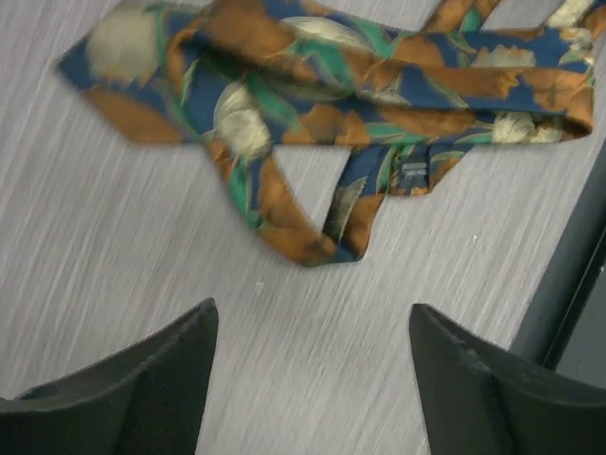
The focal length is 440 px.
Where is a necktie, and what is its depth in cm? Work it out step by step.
Location: (248, 73)
Edges: (114, 126), (592, 126)
Apparent size = 592 − 114 = 478 px
True size ≈ 27.7 cm
Distance = focal length × true size ÷ apparent size = 440 × 27.7 ÷ 478 = 25.5 cm
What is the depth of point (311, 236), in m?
0.24
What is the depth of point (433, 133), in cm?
26.4
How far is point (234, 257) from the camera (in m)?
0.27
